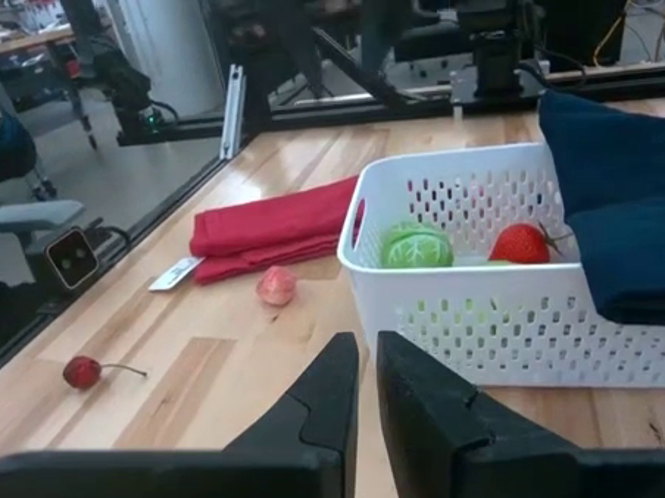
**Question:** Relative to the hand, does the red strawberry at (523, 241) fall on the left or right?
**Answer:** Right, as far as I can tell.

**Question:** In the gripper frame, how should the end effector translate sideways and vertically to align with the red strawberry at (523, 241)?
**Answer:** It's 12.1cm right and 3.7cm down in the gripper's frame.

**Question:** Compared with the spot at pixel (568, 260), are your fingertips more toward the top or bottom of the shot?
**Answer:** The fingertips are nearer the bottom of the shot than the spot at pixel (568, 260).

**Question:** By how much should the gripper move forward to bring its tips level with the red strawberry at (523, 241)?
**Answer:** It's 20.1cm.

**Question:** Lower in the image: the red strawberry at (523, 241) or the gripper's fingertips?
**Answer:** In the image, the gripper's fingertips appear lower than the red strawberry at (523, 241).

